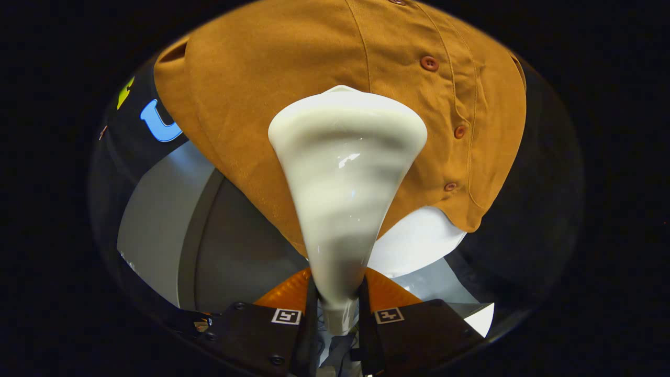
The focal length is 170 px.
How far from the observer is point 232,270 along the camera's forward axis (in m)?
0.13

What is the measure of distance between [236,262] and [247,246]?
2.4 centimetres

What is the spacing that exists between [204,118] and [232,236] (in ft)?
0.42

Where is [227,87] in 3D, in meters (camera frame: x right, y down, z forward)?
(-0.089, -0.099, 0.087)

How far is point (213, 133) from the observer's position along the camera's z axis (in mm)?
108

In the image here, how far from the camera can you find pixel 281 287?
97mm

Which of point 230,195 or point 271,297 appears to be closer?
point 271,297

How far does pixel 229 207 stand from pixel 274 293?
101mm

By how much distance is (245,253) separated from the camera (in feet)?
0.49

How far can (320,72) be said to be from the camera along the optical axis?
9.3cm

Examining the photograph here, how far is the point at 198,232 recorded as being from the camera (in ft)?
0.34

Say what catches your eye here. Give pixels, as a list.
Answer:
- mustard-brown button-up shirt (293, 68)
- cream garment steamer (345, 178)
- white form (419, 241)
- buttoned placket (455, 104)

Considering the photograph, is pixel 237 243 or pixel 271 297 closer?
pixel 271 297

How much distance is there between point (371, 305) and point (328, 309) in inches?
1.84

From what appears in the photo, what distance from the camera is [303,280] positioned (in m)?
0.11

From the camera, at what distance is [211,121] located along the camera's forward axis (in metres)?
0.10

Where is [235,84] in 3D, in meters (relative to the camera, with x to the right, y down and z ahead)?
(-0.081, -0.100, 0.087)
